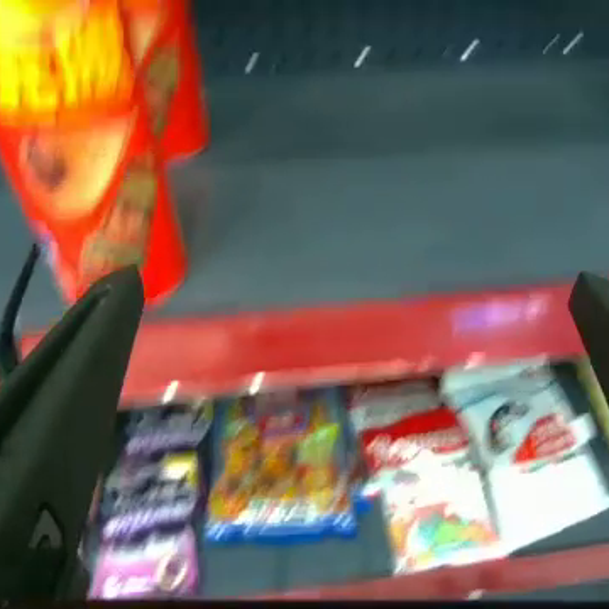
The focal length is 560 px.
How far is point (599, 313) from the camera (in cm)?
11.9
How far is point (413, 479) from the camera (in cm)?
61.2
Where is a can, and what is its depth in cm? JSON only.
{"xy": [51, 66], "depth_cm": 19.2}
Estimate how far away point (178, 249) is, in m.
0.279
